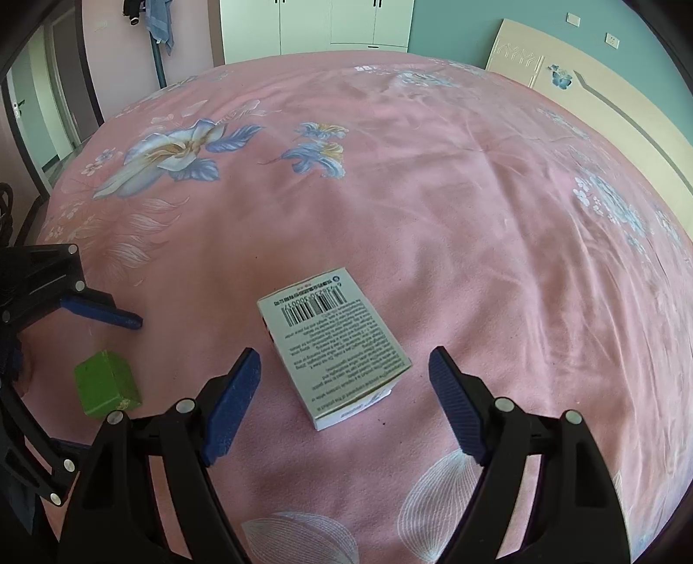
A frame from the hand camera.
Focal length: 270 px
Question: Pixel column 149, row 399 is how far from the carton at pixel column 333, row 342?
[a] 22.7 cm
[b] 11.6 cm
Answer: b

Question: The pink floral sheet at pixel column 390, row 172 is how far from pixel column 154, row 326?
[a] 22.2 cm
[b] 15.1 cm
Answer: a

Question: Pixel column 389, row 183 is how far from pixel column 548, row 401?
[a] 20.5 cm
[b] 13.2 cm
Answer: a

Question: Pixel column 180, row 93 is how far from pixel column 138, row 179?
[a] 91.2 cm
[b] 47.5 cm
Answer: b

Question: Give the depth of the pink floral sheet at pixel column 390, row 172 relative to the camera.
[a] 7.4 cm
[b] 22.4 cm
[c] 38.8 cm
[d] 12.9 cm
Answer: b

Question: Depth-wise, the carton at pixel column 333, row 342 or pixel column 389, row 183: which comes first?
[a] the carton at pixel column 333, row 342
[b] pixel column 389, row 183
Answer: a

